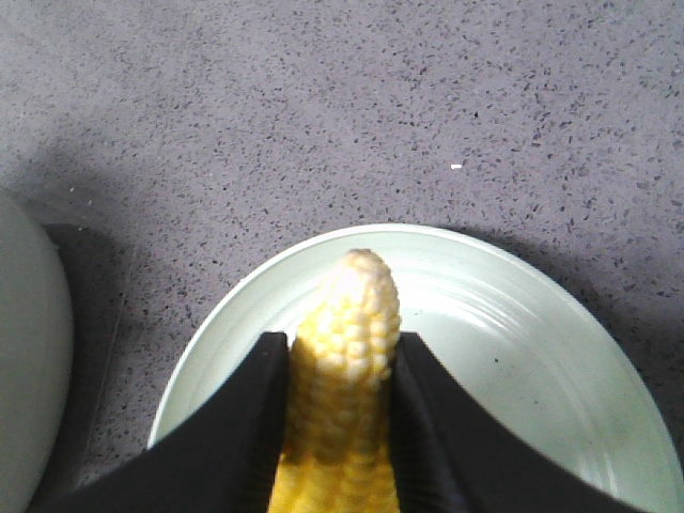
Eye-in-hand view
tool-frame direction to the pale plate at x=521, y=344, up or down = down
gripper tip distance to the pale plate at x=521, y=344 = 9 cm
